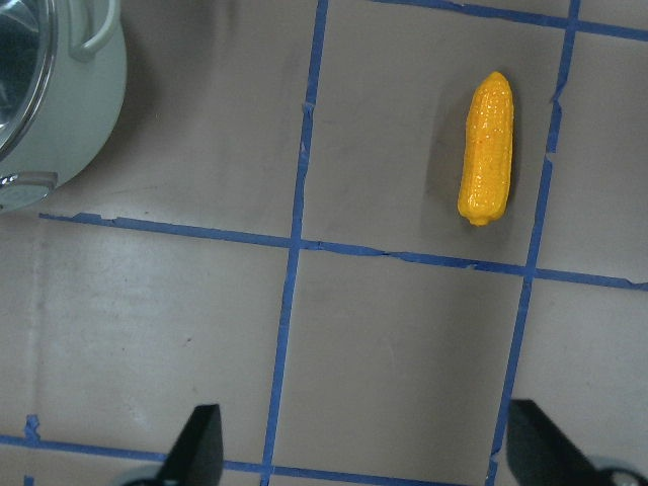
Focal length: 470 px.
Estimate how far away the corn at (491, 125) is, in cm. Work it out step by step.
Physical span ~ 13.8 cm
Endpoints: (480, 224), (497, 72)
Span in the image = sqrt((497 - 480)**2 + (224 - 72)**2) = 153 px
Distance from the camera = focal length * physical span / span in the image = 470 * 13.8 / 153 = 42.4 cm
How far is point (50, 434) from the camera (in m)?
0.480
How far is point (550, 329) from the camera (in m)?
0.477
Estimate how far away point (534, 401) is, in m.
0.486
